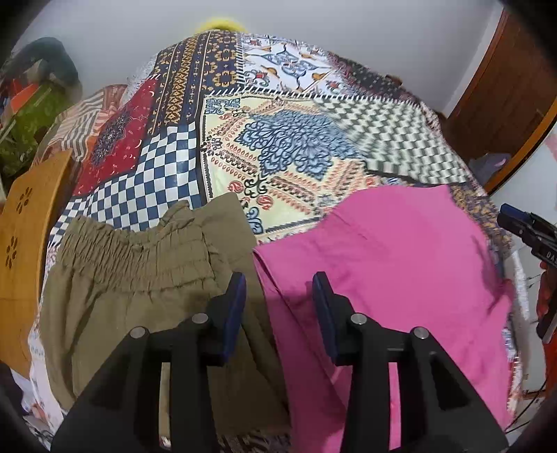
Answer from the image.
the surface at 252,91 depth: 28.2 centimeters
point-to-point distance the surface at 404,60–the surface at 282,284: 180.0 centimeters
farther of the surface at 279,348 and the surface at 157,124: the surface at 157,124
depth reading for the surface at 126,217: 21.3 centimeters
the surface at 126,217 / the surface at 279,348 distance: 22.8 centimeters
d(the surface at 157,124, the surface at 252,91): 15.0 centimeters
